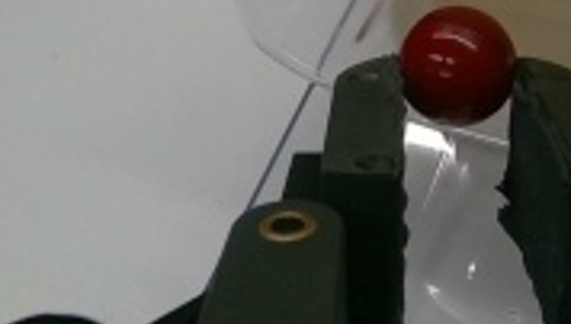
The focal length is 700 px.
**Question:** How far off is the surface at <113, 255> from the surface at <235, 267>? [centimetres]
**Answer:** 21.4 centimetres

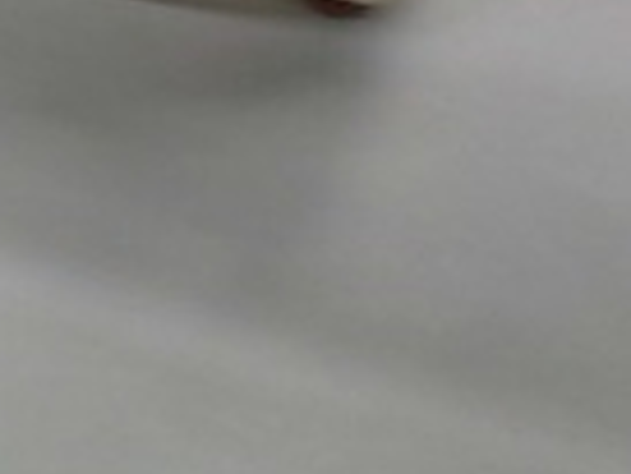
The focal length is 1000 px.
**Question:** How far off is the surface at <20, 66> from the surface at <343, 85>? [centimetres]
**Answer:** 6.3 centimetres

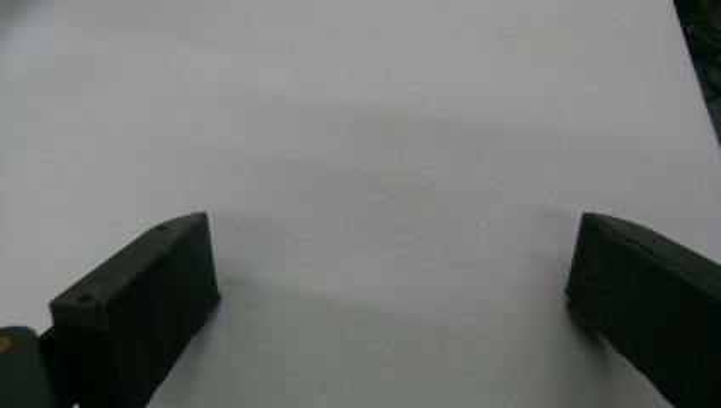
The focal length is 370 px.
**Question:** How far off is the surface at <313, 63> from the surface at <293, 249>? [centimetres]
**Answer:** 7.2 centimetres

